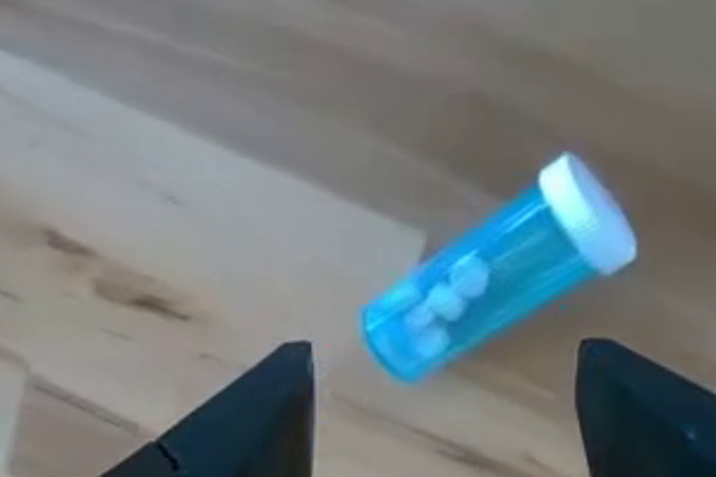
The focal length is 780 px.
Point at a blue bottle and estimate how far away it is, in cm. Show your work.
Pixel: (494, 272)
Opposite edges: (464, 232), (522, 320)
Size in the image = √((522 - 464)² + (320 - 232)²) = 105 px
Physical size ≈ 2.4 cm
Distance from the camera = focal length × physical size / size in the image = 780 × 2.4 / 105 = 17.8 cm
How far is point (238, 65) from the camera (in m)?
0.197
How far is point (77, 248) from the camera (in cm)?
22.3
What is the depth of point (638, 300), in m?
0.183
